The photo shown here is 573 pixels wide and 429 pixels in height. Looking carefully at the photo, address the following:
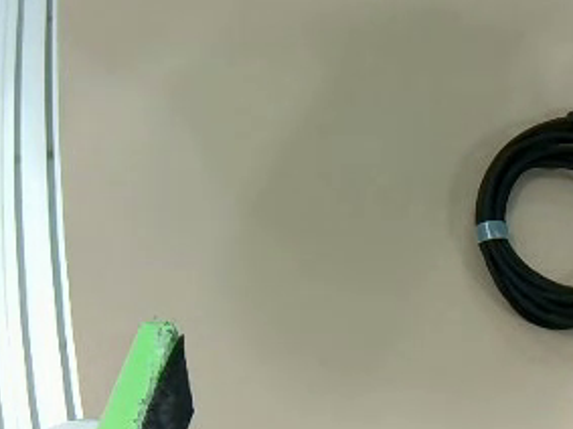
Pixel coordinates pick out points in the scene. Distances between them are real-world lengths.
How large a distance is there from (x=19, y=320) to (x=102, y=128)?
19.7 centimetres

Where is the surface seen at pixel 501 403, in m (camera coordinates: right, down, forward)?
(0.116, 0.106, 0.382)

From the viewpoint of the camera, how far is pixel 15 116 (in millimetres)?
627

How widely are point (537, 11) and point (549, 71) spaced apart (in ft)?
0.177

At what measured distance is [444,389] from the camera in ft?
1.270

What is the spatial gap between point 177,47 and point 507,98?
0.729ft

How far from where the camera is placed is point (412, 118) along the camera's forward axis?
17.83 inches

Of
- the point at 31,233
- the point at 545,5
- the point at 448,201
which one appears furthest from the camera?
the point at 31,233

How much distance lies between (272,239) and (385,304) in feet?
0.246

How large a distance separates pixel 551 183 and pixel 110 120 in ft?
0.925

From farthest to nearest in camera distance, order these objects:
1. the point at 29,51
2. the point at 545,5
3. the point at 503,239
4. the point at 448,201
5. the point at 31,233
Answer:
the point at 29,51 → the point at 31,233 → the point at 545,5 → the point at 448,201 → the point at 503,239

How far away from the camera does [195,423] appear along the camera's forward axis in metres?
0.382

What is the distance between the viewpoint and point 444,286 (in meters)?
0.410

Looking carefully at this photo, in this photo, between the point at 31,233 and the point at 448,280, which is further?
the point at 31,233

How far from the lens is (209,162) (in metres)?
0.443

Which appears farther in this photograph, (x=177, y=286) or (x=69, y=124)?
(x=69, y=124)

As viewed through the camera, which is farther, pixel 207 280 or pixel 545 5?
pixel 545 5

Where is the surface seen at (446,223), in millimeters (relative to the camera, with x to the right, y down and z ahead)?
(94, 6, 425)

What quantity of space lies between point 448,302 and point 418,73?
0.155m

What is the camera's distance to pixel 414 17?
485mm

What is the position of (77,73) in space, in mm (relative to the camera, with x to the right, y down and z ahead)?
(-141, -92, 469)

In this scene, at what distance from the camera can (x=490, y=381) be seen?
388mm

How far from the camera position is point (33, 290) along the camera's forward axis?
1.848 ft
